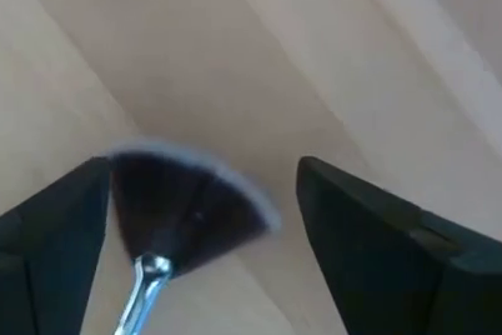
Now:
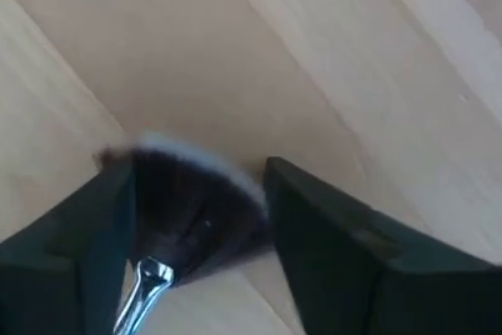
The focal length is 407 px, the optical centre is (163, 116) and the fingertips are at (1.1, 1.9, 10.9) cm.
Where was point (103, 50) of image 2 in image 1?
[124, 61]
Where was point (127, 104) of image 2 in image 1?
[146, 110]
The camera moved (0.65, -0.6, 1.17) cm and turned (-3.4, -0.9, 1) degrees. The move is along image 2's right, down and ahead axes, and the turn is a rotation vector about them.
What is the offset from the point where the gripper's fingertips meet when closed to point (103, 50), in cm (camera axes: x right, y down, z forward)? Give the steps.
In image 1: (124, 61)
Lens distortion: small
Corrected for the turn = (124, 61) rotated by (3.4, 0.9, -1) degrees = (129, 37)
Parallax in x = 129 - 103 = 26 px
Pixels from centre = 129 - 163 = -34 px
Depth = (focal length · move right - pixels from centre · move ahead) / parallax = (407 · 0.65 - (-34) · 1.17) / 26 = (264.55 - (-39.78)) / 26 = 304.33 / 26 = 11.7 cm
Right of the camera = (x - centre x) · depth / focal length = (103 - 163) · 11.7 / 407 = -1.7 cm
Down from the camera = (y - centre y) · depth / focal length = (50 - 116) · 11.7 / 407 = -1.9 cm
From the fingertips = (right, down, depth) - fingertips = (-1.7, -1.9, 11.7) - (1.1, 1.9, 10.9) = (-2.8, -3.8, 0.8) cm
If I closed now, would that point be between the fingertips? no
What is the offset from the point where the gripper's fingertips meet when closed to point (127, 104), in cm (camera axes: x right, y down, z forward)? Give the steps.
In image 1: (146, 110)
Lens distortion: small
Corrected for the turn = (146, 110) rotated by (3.4, 0.9, -1) degrees = (152, 86)
Parallax in x = 152 - 127 = 25 px
Pixels from centre = 152 - 163 = -11 px
Depth = (focal length · move right - pixels from centre · move ahead) / parallax = (407 · 0.65 - (-11) · 1.17) / 25 = (264.55 - (-12.87)) / 25 = 277.42 / 25 = 11.1 cm
Right of the camera = (x - centre x) · depth / focal length = (127 - 163) · 11.1 / 407 = -1.0 cm
Down from the camera = (y - centre y) · depth / focal length = (104 - 116) · 11.1 / 407 = -0.3 cm
From the fingertips = (right, down, depth) - fingertips = (-1.0, -0.3, 11.1) - (1.1, 1.9, 10.9) = (-2.1, -2.2, 0.2) cm
If I closed now, would that point be between the fingertips? no
